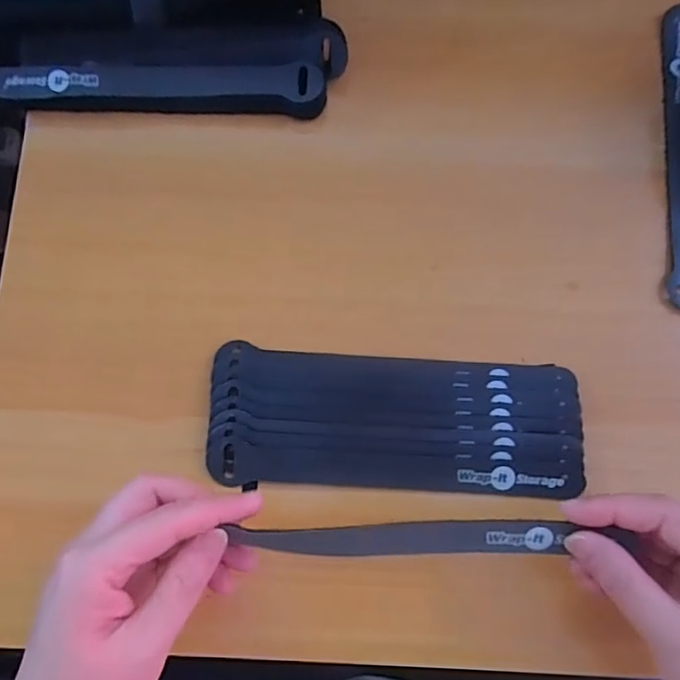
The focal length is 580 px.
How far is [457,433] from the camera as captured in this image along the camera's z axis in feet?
1.04

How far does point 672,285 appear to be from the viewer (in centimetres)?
34.3

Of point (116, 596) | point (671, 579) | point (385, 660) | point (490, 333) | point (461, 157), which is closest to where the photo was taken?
point (116, 596)

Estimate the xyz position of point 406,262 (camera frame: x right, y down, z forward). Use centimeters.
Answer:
(4.0, -4.7, 35.3)

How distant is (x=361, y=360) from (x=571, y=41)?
0.27 metres

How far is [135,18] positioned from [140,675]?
372mm

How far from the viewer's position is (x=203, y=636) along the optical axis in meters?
0.41

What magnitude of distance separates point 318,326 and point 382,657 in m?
0.25

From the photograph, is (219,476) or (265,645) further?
(265,645)

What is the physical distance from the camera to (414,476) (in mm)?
317

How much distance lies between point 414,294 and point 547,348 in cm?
8.2

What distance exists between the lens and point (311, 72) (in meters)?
0.37

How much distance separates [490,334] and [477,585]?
7.57 inches

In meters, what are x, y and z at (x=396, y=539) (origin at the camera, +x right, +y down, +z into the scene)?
(0.028, 0.098, 0.286)

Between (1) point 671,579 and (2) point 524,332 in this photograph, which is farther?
(2) point 524,332

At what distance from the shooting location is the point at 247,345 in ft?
1.09

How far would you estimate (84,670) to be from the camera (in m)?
0.22

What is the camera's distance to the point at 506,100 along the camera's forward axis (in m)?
0.38

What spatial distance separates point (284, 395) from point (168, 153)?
173 mm

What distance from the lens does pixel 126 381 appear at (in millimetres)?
340

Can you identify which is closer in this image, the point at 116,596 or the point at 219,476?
the point at 116,596

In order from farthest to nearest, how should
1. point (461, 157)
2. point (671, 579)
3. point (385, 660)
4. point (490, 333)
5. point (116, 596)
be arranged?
point (385, 660) → point (461, 157) → point (490, 333) → point (671, 579) → point (116, 596)

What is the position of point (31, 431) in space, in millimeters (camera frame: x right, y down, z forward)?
(-175, 52, 329)
